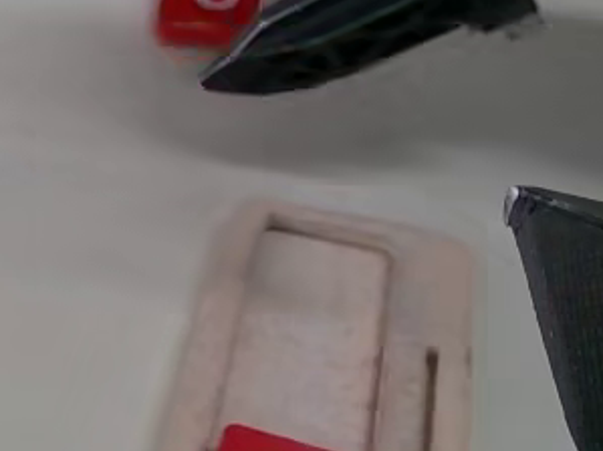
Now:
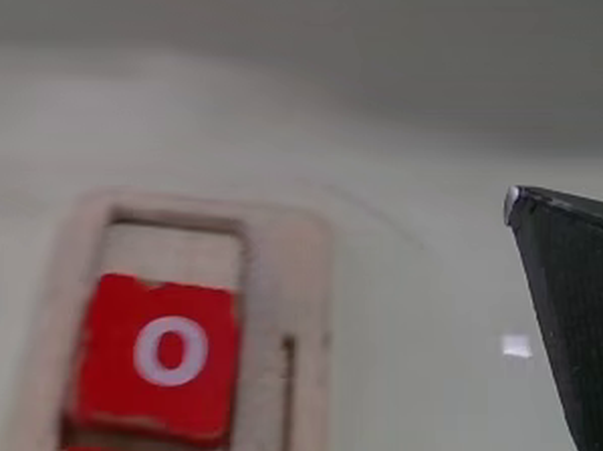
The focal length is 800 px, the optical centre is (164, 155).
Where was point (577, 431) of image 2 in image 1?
on the gripper
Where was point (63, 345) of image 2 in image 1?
[221, 335]
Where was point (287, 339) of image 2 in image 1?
[430, 353]
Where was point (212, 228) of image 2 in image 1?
[360, 244]
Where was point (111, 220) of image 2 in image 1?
[267, 227]
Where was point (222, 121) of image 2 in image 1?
[370, 148]
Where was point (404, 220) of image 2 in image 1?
hidden
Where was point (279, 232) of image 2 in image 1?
[423, 254]
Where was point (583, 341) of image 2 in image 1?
on the gripper
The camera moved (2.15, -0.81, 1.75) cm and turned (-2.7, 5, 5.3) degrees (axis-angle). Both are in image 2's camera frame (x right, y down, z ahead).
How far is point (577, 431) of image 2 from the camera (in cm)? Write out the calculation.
Match in image 1: it moves with the camera, so can't triangulate
Estimated depth ≈ 8.7 cm
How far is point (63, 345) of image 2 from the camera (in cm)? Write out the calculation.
Match in image 1: (221, 335)
Lens distortion: small
Corrected for the turn = (221, 335) rotated by (2.7, -5, -5.3) degrees = (165, 293)
Shift in x = 165 − 63 = 102 px
Pixels from centre = 165 − 164 = 1 px
Depth = (focal length × move right − pixels from centre × move ahead) ÷ shift = (800 × 2.15 − 1 × 1.75) ÷ 102 = (1720 − 1.75) ÷ 102 = 1718.25 ÷ 102 = 16.8 cm
